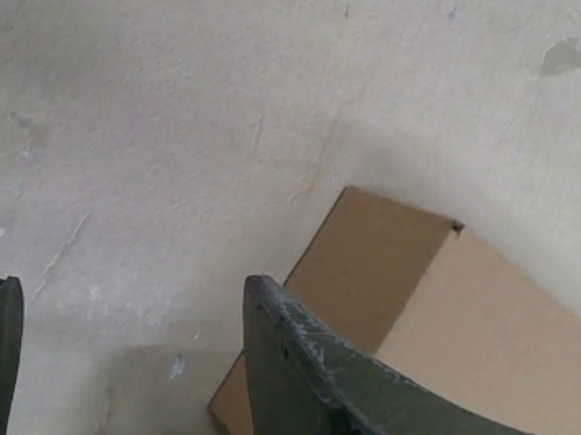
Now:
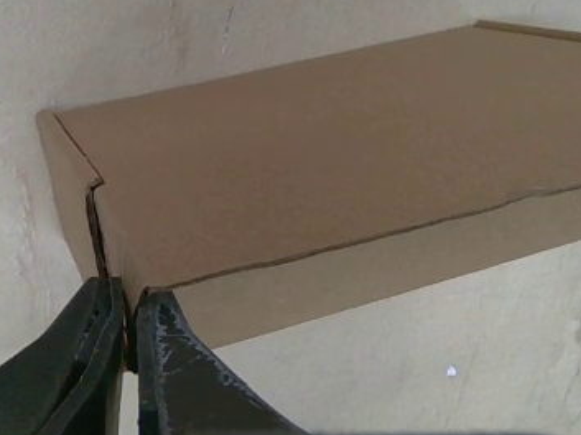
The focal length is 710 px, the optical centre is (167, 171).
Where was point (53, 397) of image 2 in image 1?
on the gripper
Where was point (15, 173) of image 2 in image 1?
[105, 386]
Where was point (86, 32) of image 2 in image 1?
[222, 260]
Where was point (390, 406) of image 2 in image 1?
out of view
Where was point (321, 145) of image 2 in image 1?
out of view
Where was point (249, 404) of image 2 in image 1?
on the gripper
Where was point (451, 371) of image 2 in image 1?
out of view
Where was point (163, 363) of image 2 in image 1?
on the gripper
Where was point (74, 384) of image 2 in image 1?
on the gripper
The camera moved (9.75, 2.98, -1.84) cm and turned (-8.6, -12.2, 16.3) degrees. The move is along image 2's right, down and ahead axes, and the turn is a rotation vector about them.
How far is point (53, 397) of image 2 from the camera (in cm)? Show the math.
In image 1: it moves with the camera, so can't triangulate
Depth ≈ 8.2 cm
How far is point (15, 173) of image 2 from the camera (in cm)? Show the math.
In image 1: (105, 386)
Lens distortion: small
Without the rotation = (105, 386) rotated by (8.6, 12.2, -16.3) degrees = (301, 264)
Parallax in x = 301 − 15 = 286 px
Pixels from centre = 301 − 167 = 134 px
Depth = (focal length × move right − pixels from centre × move ahead) / parallax = (710 × 9.75 − 134 × (-1.84)) / 286 = (6922.5 − (-246.56)) / 286 = 7169.06 / 286 = 25.1 cm
